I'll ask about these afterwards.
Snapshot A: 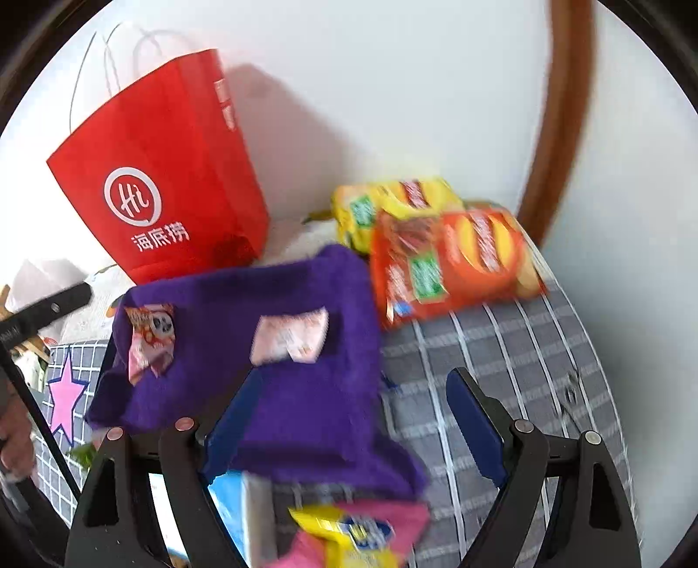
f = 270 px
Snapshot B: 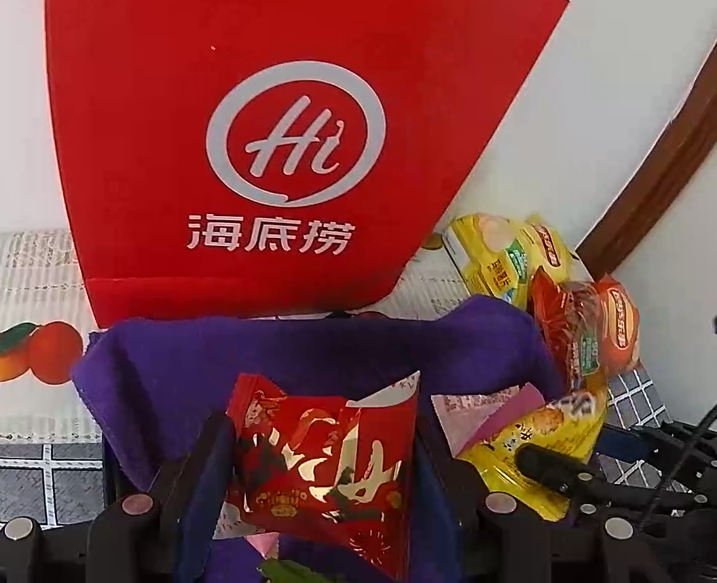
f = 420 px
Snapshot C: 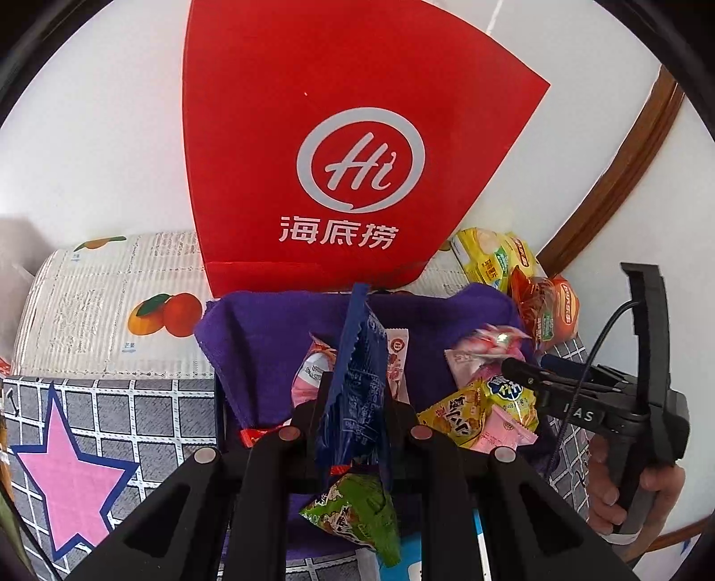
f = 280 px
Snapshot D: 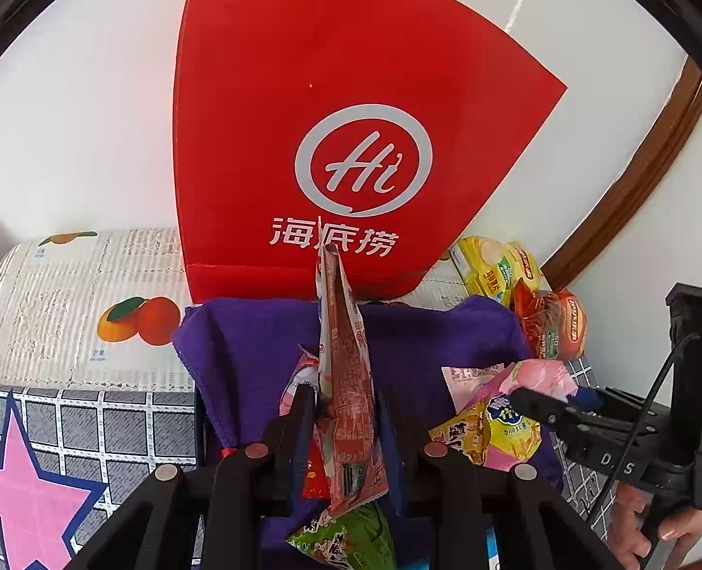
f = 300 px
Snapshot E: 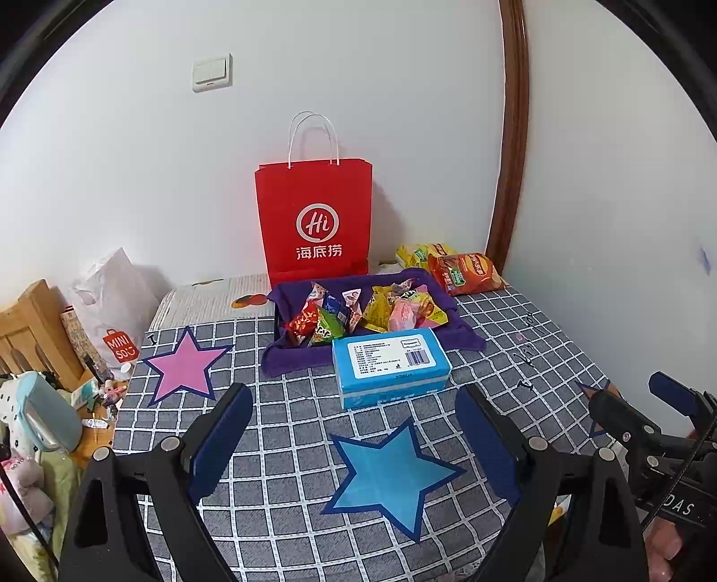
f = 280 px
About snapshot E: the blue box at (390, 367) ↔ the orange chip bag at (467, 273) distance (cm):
35.8
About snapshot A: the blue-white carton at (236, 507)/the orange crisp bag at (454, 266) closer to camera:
blue-white carton
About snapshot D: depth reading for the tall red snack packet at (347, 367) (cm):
11.0
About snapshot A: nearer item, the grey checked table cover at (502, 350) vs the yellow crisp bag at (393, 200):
grey checked table cover
